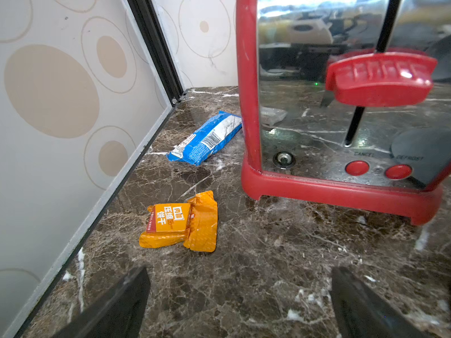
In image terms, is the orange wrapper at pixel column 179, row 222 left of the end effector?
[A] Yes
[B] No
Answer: A
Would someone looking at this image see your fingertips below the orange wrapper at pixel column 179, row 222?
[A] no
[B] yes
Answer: B
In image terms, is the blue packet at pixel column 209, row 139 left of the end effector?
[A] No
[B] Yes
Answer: B
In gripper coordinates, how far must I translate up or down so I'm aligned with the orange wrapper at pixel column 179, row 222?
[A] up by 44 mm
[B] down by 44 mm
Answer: B
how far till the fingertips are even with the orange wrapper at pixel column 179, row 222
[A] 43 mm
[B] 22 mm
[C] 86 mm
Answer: C
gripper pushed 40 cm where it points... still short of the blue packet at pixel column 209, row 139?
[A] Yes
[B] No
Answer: B
